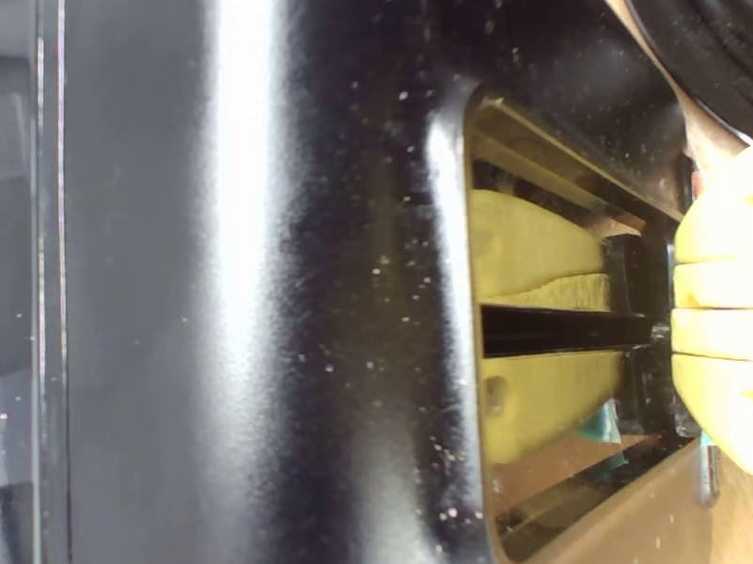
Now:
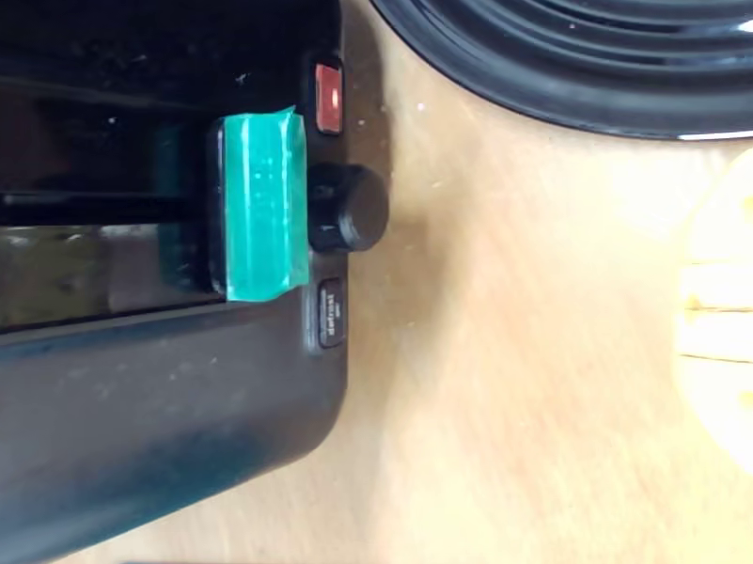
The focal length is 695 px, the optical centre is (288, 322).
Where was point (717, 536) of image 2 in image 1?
out of view
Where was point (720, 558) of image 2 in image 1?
out of view
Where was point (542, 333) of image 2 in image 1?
out of view
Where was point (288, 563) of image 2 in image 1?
out of view
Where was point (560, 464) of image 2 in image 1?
out of view
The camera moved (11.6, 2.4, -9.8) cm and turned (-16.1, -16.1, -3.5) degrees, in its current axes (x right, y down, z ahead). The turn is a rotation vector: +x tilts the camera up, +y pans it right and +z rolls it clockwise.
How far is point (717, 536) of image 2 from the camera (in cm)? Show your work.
In image 1: out of view, so can't triangulate
Depth: about 27.3 cm
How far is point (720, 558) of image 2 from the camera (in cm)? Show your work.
In image 1: out of view, so can't triangulate
Depth: about 27.3 cm
